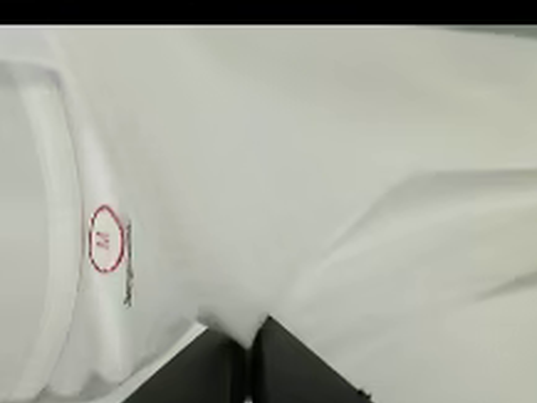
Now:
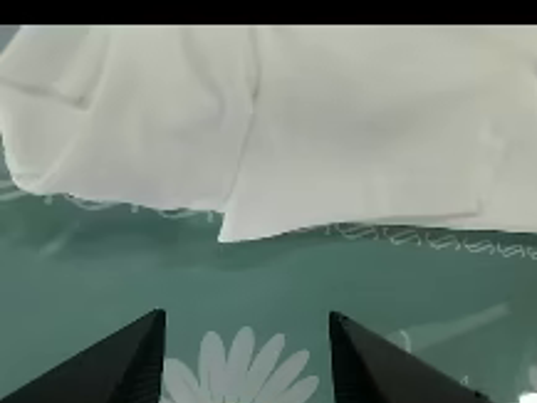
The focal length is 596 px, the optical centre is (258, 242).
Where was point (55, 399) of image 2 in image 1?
on the gripper
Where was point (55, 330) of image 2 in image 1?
out of view
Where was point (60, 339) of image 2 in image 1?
out of view
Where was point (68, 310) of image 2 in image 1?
out of view
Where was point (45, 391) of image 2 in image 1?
on the gripper
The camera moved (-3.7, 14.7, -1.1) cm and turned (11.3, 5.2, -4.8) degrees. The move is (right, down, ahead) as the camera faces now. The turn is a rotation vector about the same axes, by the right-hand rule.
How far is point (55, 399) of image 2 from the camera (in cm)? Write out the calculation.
Match in image 1: it moves with the camera, so can't triangulate
Depth: about 7.7 cm
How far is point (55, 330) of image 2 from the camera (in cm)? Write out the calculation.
Match in image 1: out of view, so can't triangulate
Depth: about 23.7 cm
